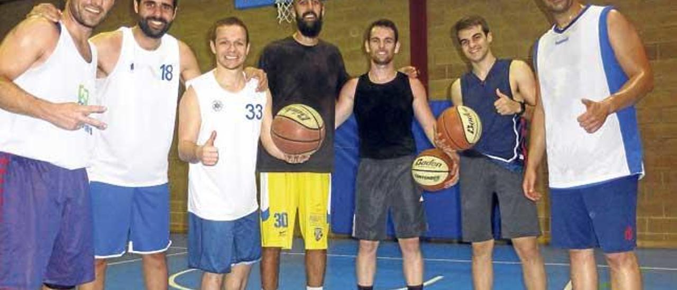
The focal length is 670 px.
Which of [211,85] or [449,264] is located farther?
[449,264]

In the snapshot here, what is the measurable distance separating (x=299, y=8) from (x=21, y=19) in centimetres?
1231

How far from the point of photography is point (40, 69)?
316 cm

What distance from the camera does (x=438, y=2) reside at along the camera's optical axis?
10.5m

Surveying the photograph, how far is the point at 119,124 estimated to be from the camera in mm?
4023

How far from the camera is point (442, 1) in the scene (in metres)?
10.5

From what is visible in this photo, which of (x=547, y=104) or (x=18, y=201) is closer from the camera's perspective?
(x=18, y=201)

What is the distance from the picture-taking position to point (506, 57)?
9984 mm

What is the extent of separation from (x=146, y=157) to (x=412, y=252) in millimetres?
1988

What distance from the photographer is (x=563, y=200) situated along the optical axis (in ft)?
12.4

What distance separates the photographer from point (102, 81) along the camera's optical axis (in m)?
4.05

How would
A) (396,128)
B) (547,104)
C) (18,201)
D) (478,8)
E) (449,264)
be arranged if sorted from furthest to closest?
(478,8) > (449,264) > (396,128) > (547,104) > (18,201)

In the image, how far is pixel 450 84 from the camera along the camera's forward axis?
1034cm

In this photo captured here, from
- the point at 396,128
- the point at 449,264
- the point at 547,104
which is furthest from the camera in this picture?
the point at 449,264

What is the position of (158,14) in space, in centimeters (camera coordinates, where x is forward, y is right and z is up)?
(404, -108, 79)

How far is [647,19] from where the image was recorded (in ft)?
29.8

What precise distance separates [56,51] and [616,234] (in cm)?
294

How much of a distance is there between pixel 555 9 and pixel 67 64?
2599 mm

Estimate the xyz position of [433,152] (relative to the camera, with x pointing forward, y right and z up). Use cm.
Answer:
(488, 70, -5)

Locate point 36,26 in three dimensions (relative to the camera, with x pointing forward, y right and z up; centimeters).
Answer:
(313, -141, 55)

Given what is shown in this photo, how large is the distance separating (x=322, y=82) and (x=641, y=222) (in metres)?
6.22

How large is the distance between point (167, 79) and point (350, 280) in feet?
11.4

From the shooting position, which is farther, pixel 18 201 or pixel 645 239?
pixel 645 239
